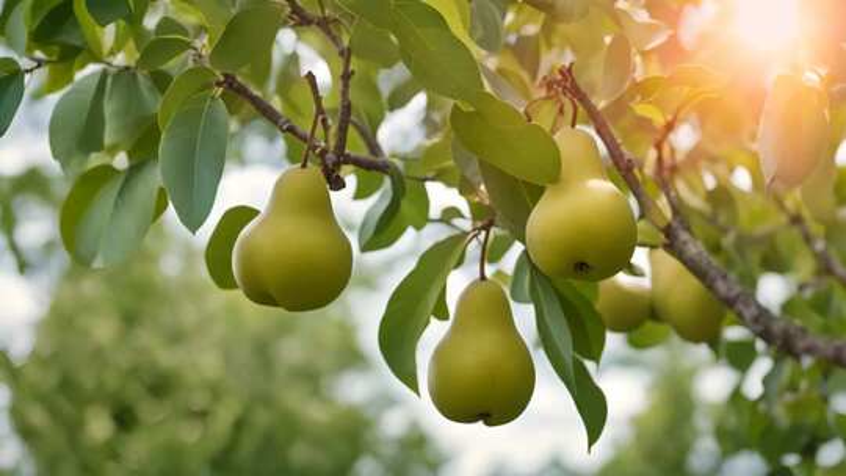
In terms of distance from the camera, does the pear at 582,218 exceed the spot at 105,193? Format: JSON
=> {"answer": false}
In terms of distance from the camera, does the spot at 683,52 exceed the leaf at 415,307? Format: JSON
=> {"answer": true}
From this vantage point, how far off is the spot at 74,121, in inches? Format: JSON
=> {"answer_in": 52.0}
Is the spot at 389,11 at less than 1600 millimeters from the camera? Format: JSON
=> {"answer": true}
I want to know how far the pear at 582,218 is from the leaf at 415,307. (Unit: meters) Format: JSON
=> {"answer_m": 0.173}
